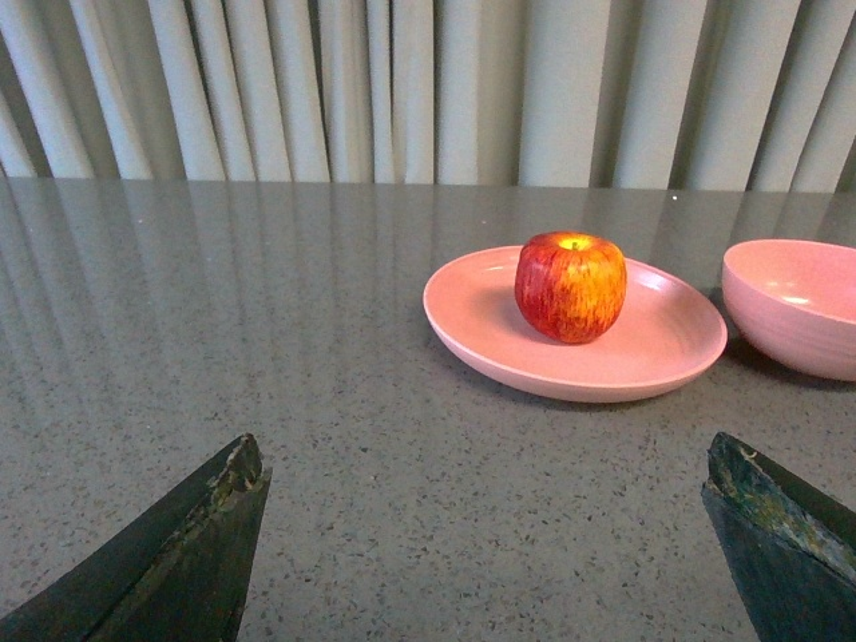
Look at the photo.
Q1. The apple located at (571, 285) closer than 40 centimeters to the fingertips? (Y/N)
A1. Y

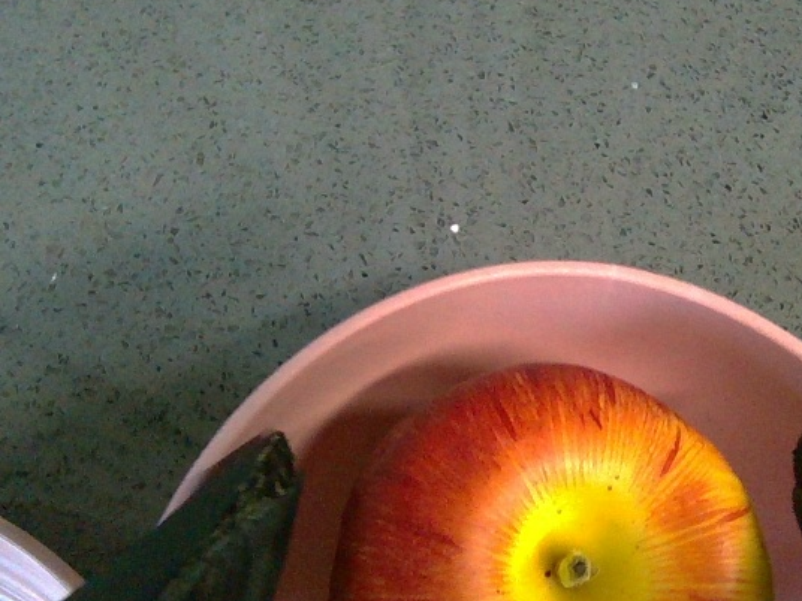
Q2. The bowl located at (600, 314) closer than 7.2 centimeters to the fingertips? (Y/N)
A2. Y

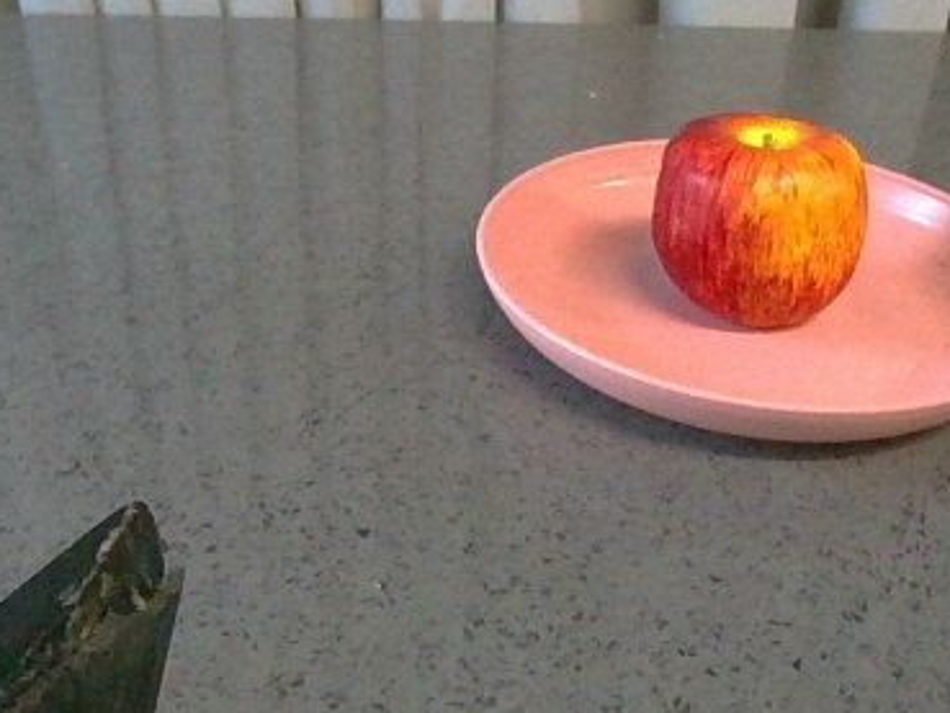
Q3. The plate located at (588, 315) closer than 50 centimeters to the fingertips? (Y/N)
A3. Y

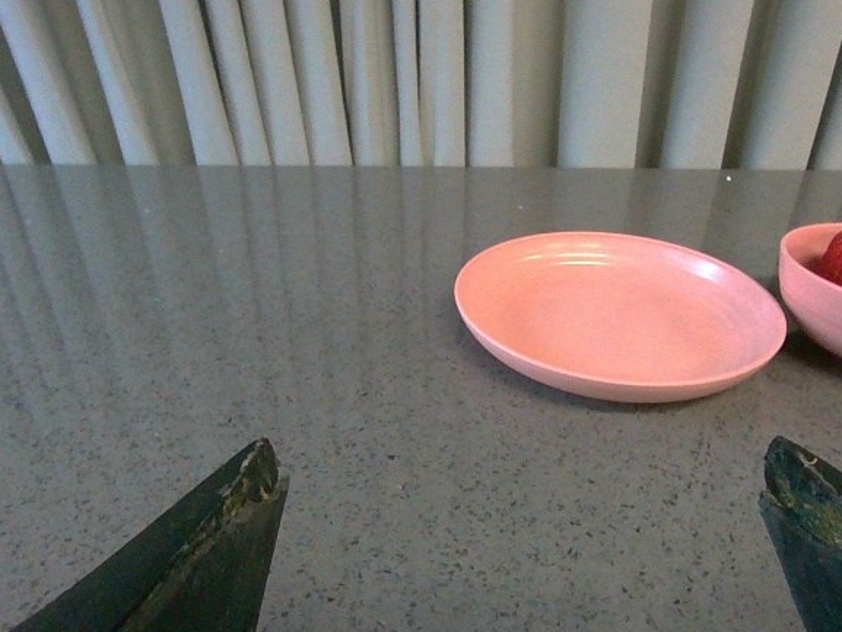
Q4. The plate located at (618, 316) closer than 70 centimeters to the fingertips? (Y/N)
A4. Y

